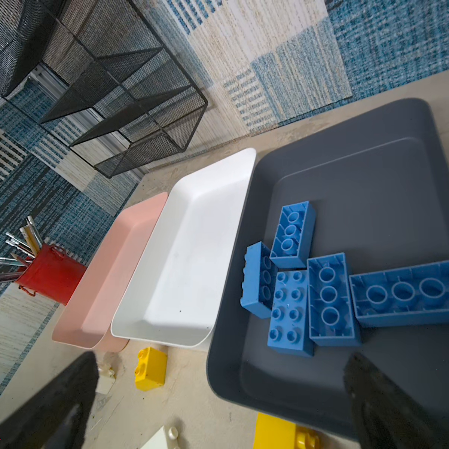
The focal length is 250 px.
EE vertical move in image to aim at the yellow brick near (150, 373) ... down
L/R of the blue brick near (412, 295) w.r.t. gripper ... right
sideways offset of the yellow brick near (150, 373) from fingertips ... 7.6 centimetres left
